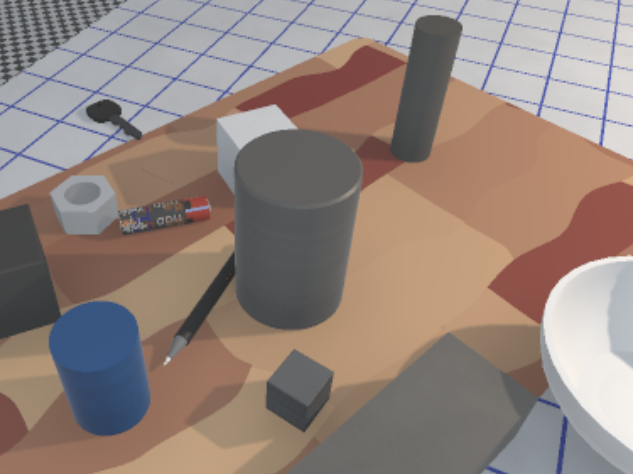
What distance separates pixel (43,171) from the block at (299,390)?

9.1 inches

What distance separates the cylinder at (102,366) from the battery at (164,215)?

5.1 inches

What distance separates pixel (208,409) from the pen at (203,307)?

2.0 inches

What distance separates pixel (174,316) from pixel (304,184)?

3.9 inches

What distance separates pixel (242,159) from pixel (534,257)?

7.1 inches

